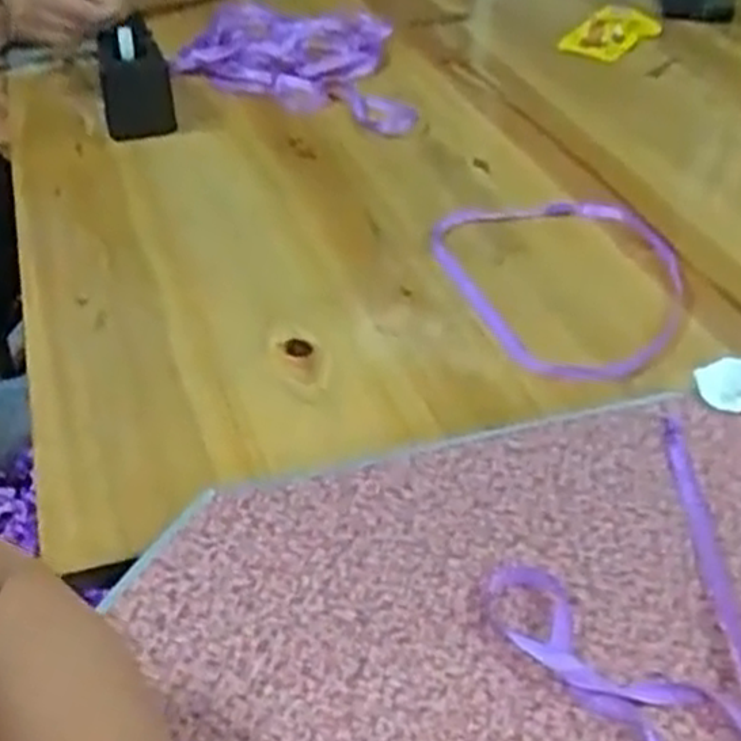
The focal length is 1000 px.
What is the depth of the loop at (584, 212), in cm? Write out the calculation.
Opposite edges: (436, 261), (679, 261)
True size ~ 17.3 cm
Apparent size = 679 - 436 = 243 px
Depth = focal length * true size / apparent size = 1000 * 17.3 / 243 = 71.2 cm
